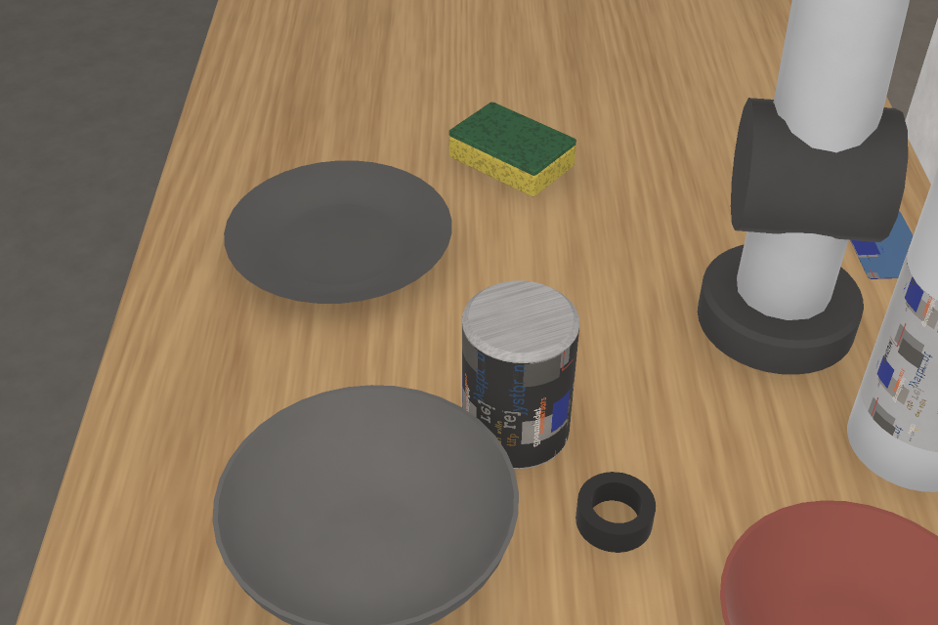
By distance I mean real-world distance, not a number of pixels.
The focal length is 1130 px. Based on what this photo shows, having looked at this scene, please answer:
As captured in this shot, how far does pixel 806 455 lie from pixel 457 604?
28.4 centimetres

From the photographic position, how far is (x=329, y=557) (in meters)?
0.70

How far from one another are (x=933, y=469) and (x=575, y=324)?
25.3cm

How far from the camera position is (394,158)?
1.02m

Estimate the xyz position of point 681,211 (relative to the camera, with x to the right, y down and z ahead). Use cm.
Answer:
(18.1, -8.6, 96.4)

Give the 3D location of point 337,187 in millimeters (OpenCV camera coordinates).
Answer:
(-113, -108, 970)

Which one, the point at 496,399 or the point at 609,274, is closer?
the point at 496,399

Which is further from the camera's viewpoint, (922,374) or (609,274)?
(609,274)

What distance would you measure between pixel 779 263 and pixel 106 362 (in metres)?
0.49

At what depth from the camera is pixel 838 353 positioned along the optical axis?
0.82m

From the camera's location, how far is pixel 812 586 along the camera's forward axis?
0.69 meters

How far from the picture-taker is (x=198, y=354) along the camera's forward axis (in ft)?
2.75

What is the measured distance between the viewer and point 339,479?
740 mm

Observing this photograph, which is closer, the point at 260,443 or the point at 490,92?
the point at 260,443

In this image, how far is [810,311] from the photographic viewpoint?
0.81 metres

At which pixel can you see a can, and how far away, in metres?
(521, 367), 0.688 metres

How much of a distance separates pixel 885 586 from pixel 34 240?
1840 millimetres

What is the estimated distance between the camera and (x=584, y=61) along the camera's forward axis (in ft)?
3.75
